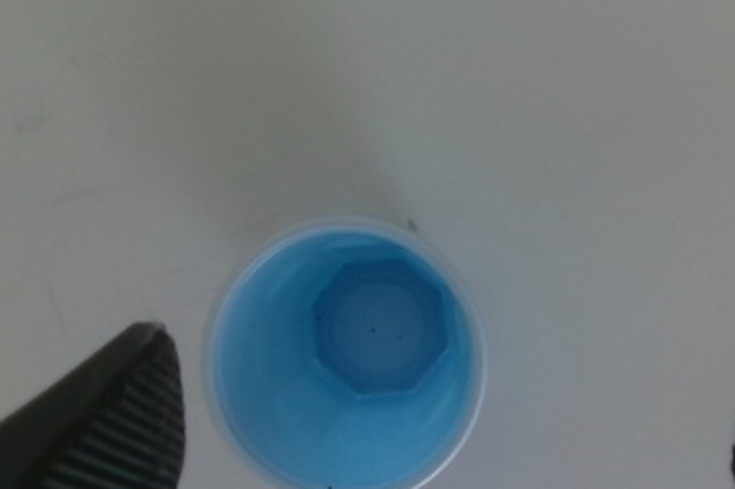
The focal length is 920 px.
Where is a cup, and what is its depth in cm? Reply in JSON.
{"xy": [347, 359], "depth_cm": 31.7}
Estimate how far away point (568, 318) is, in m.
0.312
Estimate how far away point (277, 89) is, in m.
0.330
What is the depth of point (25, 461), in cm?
8.2
